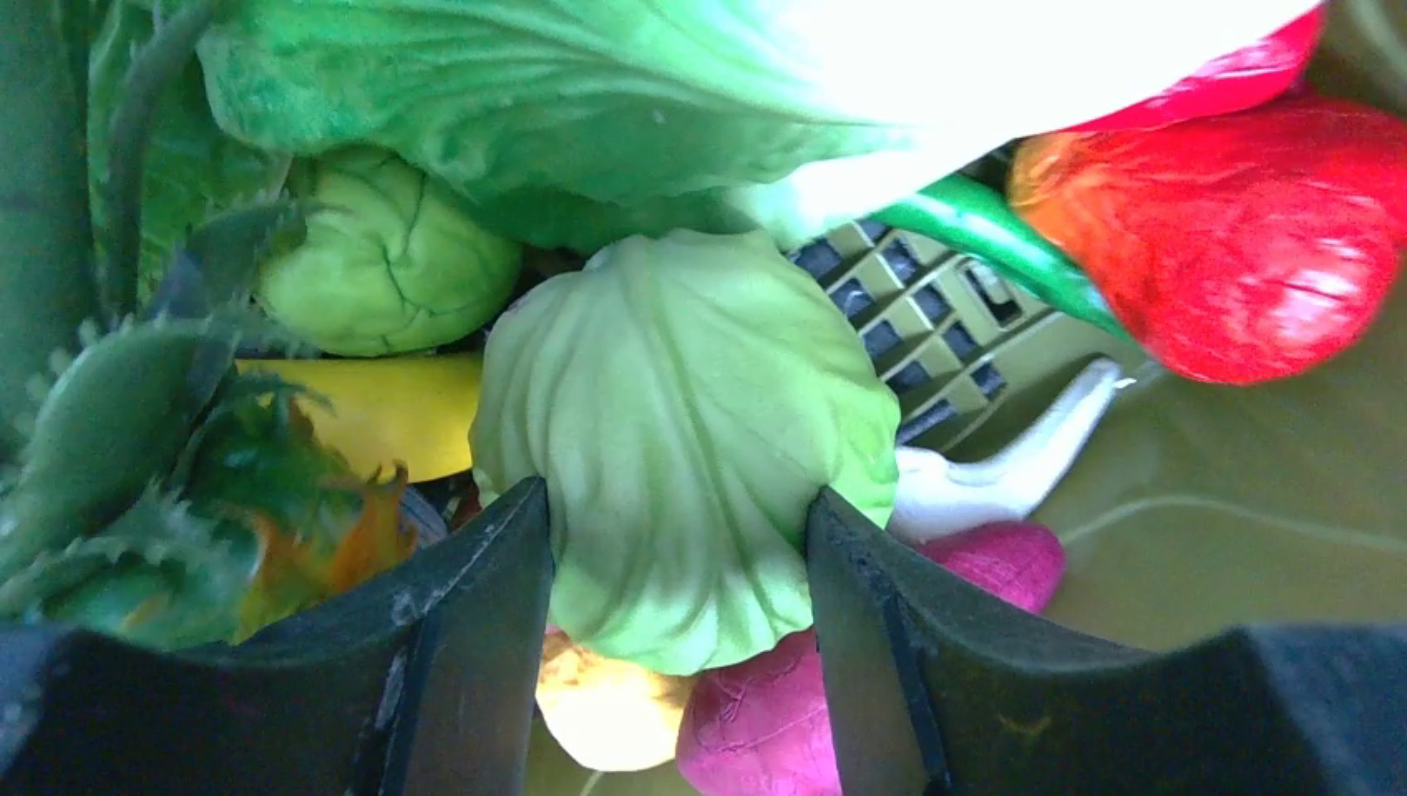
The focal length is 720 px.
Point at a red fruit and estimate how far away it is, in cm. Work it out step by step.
Pixel: (1228, 216)
Endpoints: (1201, 120), (1243, 384)
Apparent span = √((1243 - 1201)² + (384 - 120)²) = 267 px
Actual span ≈ 5.5 cm
Depth = focal length · actual span / apparent span = 720 · 5.5 / 267 = 14.8 cm
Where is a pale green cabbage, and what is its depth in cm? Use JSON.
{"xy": [686, 397], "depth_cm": 13.0}
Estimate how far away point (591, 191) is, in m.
0.142
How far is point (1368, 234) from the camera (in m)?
0.127
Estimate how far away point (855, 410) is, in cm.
14.1
